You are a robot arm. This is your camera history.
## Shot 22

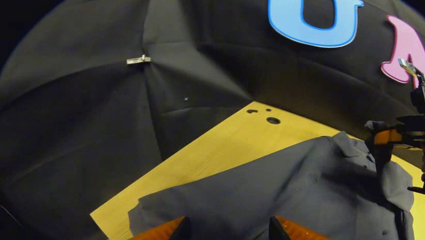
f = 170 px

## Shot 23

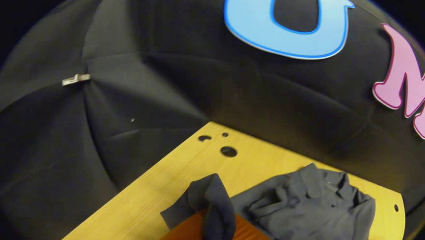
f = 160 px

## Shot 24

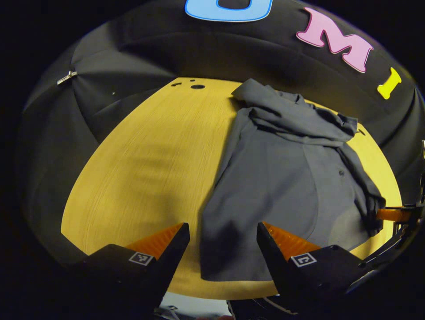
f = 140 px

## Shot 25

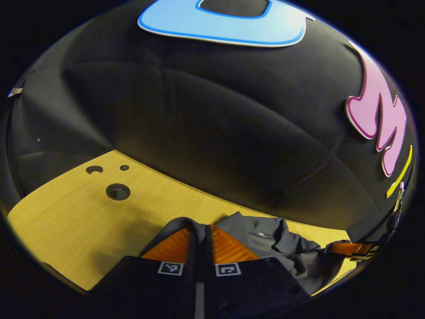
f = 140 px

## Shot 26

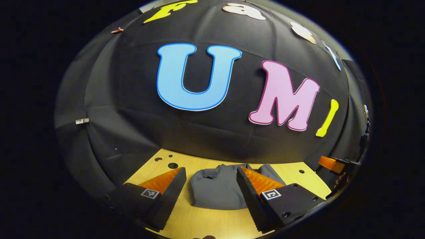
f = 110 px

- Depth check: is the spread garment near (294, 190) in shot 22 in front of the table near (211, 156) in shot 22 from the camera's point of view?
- yep
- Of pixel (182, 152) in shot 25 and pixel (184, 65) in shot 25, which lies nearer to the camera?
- pixel (184, 65) in shot 25
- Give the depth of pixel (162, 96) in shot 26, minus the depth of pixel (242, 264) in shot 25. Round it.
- 34 cm
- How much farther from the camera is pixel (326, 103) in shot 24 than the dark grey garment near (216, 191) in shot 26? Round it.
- 11 cm
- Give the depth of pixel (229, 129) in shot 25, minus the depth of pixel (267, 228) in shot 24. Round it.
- 11 cm
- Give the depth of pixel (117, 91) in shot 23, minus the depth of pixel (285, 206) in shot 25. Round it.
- 18 cm
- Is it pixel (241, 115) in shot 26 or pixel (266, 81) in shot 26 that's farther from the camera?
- pixel (241, 115) in shot 26
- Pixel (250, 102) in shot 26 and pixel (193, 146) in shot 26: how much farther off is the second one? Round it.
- 16 cm
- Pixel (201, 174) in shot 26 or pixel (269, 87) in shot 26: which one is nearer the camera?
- pixel (269, 87) in shot 26
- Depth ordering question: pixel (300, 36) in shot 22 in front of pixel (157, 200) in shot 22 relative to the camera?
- nope
